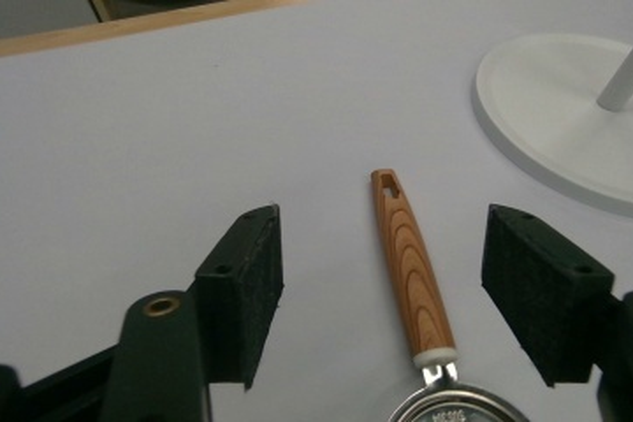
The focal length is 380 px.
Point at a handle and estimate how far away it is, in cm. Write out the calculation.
Location: (408, 264)
Edge pixels: (389, 273), (428, 262)
Span in pixels = sqrt((428 - 389)^2 + (273 - 262)^2) = 41 px
Actual span ≈ 2.1 cm
Depth = focal length * actual span / span in pixels = 380 * 2.1 / 41 = 19.5 cm
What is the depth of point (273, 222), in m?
0.095
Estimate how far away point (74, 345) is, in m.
0.179
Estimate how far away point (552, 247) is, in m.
0.080
